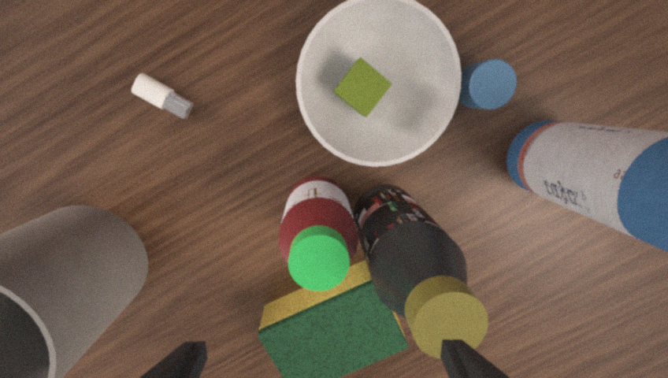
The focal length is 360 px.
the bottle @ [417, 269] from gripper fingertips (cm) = 6.9
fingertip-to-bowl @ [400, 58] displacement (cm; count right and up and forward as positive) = 5.1, 8.9, 17.2
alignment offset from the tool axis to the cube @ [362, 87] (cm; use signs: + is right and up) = 2.3, 7.0
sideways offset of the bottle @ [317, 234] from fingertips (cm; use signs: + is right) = -0.4
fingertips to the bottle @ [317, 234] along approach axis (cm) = 7.5
